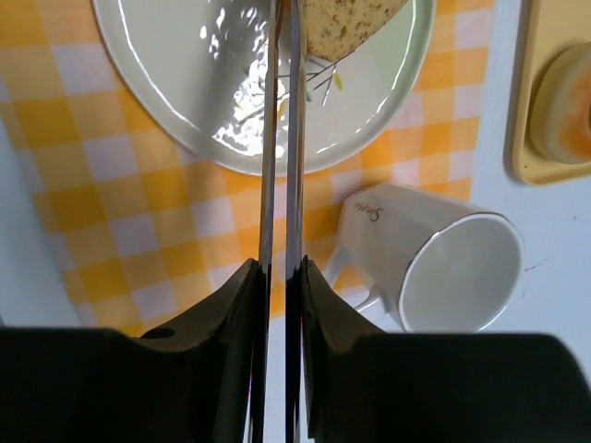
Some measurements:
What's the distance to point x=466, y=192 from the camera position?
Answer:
31.2 cm.
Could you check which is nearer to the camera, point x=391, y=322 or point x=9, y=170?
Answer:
Point x=9, y=170.
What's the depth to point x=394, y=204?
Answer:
22.2 cm.
